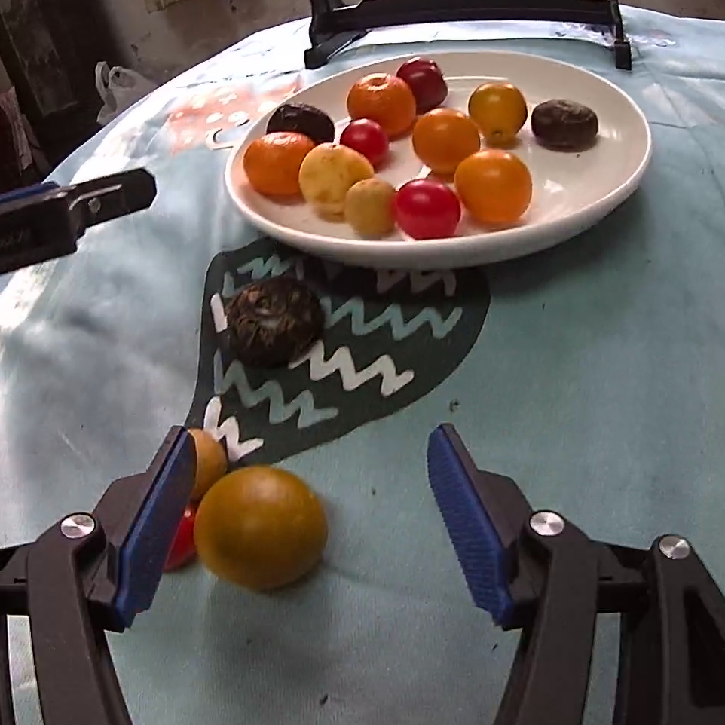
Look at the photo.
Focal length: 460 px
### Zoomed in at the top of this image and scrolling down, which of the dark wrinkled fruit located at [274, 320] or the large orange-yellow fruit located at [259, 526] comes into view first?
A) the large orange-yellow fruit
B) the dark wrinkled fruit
B

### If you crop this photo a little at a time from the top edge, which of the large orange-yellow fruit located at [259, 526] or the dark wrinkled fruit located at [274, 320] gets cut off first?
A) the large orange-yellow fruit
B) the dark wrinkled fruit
B

